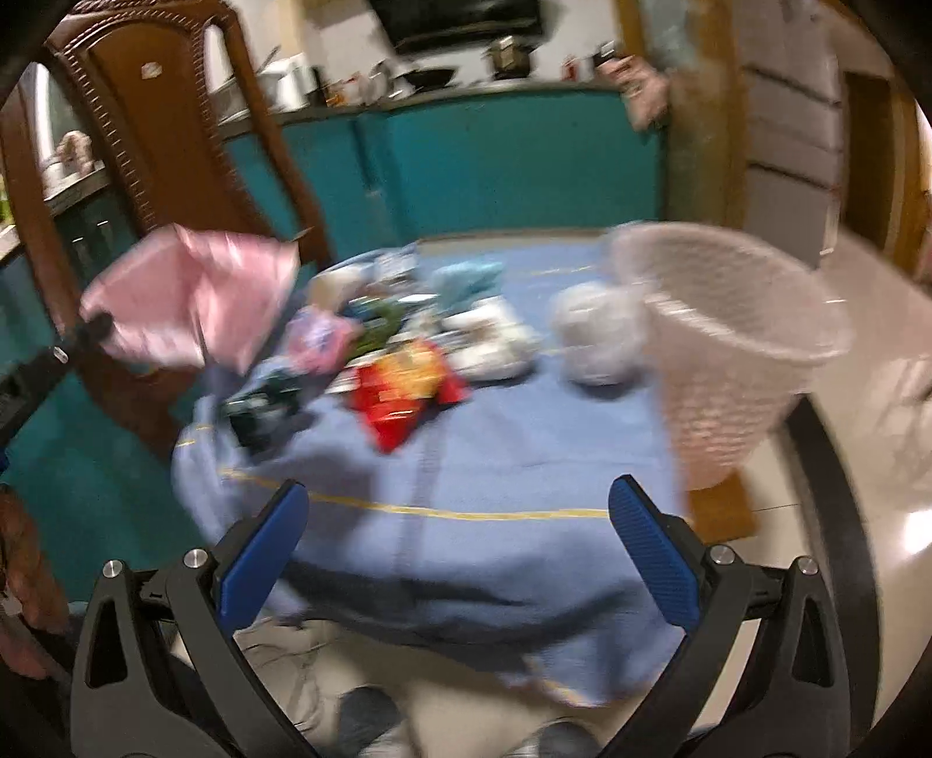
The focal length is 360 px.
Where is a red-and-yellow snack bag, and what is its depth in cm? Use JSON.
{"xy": [402, 385], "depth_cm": 25.8}
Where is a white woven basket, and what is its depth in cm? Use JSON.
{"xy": [734, 350], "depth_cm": 20.8}
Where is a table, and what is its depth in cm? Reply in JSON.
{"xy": [495, 455], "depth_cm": 22.6}
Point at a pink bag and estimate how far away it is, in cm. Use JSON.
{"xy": [187, 298], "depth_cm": 13.3}
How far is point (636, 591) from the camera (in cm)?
14.9
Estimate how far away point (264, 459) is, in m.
0.26
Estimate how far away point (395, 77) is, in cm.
153.9
